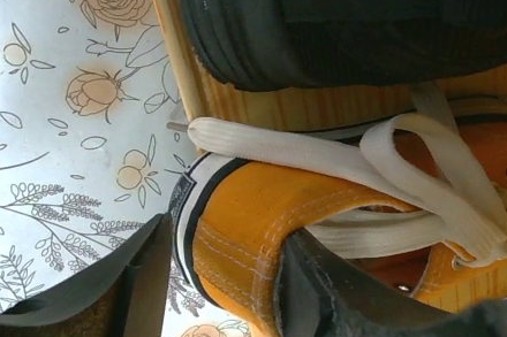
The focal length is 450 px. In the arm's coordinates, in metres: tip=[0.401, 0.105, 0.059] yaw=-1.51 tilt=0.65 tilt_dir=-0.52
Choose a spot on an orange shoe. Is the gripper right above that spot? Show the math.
Orange shoe: at (431, 203)
Where the gripper would land: (222, 221)
Offset right in the picture ≈ 0.060 m
Offset up in the picture ≈ 0.008 m
Picture right, in the arm's axes = (cos(yaw), sin(yaw)) = (cos(-1.51), sin(-1.51)) = (0.061, -0.998)
Picture up, in the arm's axes = (-sin(yaw), cos(yaw)) = (0.998, 0.061)
Move = offset right × picture right + offset up × picture up = 0.060 × (0.061, -0.998) + 0.008 × (0.998, 0.061) = (0.012, -0.059) m
Goal = tip + move = (0.401, 0.105) + (0.012, -0.059) = (0.413, 0.046) m
Distance to move = √(0.012² + (-0.059)²) = 0.060 m
Lined up (within 0.02 m)? 0.060 ≥ 0.02, so no
